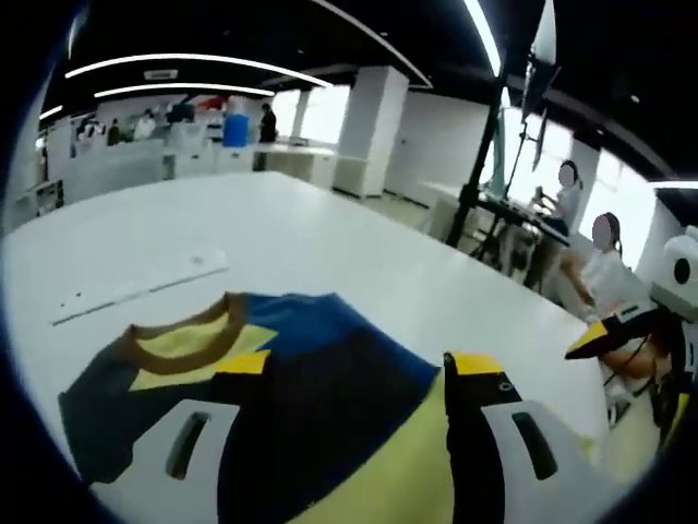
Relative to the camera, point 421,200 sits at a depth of 4.54 metres.
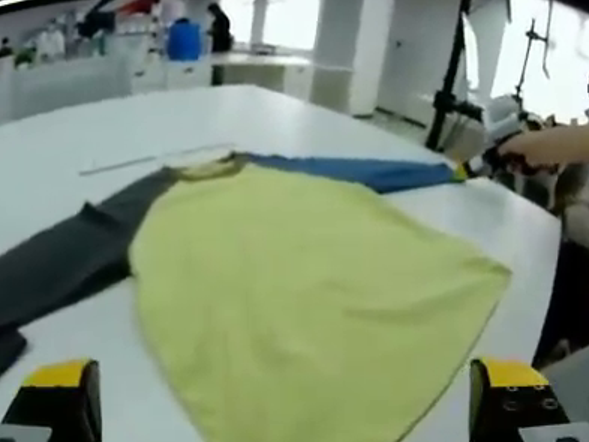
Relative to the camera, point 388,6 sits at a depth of 3.83 metres.
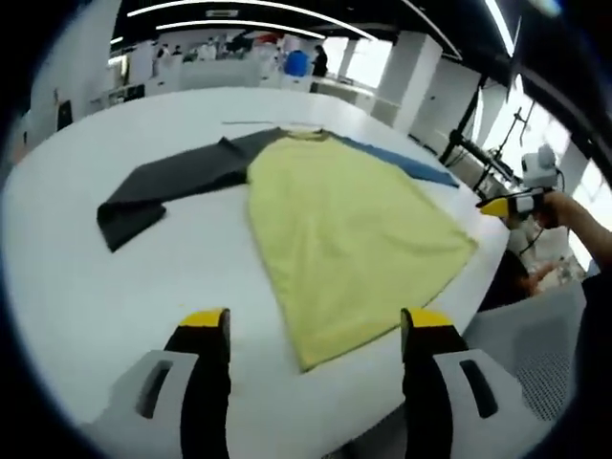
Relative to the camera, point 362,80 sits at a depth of 4.34 metres.
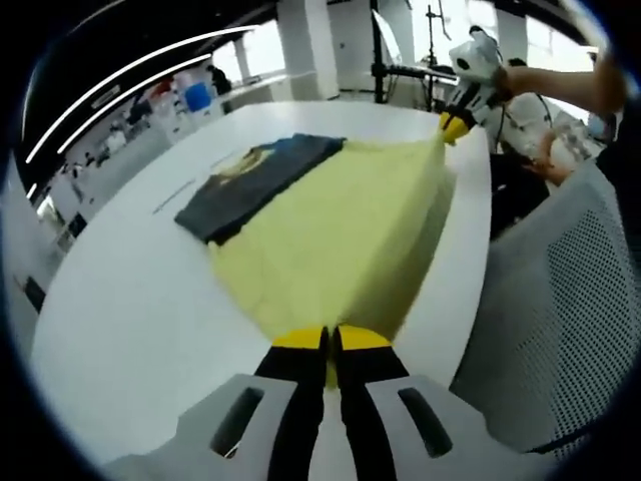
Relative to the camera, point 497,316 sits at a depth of 0.14 metres.
